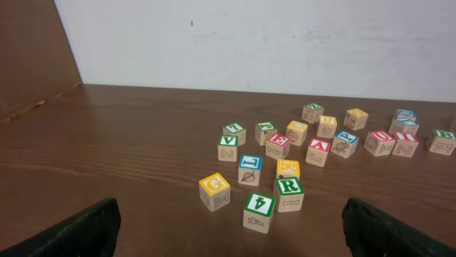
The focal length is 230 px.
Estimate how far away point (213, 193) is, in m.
0.277
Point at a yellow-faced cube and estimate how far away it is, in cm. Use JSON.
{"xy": [357, 116], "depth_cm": 43.8}
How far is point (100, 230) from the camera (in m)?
0.082
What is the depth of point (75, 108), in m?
0.548
